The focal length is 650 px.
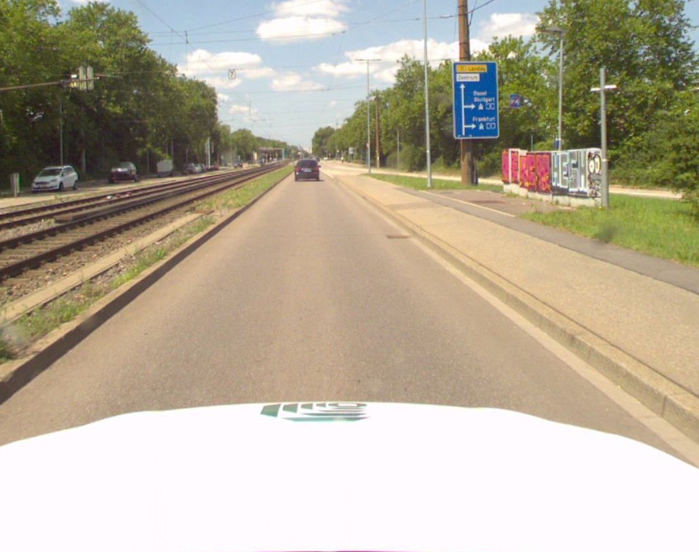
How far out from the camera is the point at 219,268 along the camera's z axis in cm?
915

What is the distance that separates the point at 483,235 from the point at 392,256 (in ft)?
6.21

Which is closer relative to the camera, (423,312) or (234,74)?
(423,312)

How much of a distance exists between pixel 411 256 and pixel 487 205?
7.46m

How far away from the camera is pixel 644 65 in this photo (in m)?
39.5

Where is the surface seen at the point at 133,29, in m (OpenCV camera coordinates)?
(-23.69, -26.22, 66.20)

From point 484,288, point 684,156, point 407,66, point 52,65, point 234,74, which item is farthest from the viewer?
point 407,66

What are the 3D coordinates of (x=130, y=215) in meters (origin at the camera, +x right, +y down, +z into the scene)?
(-6.60, -1.78, 19.10)

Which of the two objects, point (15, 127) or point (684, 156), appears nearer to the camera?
point (684, 156)

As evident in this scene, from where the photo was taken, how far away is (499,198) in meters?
19.5

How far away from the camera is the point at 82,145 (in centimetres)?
6242

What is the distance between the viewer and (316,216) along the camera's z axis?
17403 mm

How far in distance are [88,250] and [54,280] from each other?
12.6 feet

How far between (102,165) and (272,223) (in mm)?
58646

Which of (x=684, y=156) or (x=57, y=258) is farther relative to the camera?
(x=684, y=156)

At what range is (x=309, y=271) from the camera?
348 inches

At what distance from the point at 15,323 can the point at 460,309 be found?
4.05 meters

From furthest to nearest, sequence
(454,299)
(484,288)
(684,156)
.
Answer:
1. (684,156)
2. (484,288)
3. (454,299)

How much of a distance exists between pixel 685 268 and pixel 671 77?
37885mm

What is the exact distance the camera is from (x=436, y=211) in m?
16.1

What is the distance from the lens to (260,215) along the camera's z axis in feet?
58.6

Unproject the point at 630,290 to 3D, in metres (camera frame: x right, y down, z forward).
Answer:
(2.68, 0.10, 6.61)

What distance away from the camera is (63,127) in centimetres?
5669
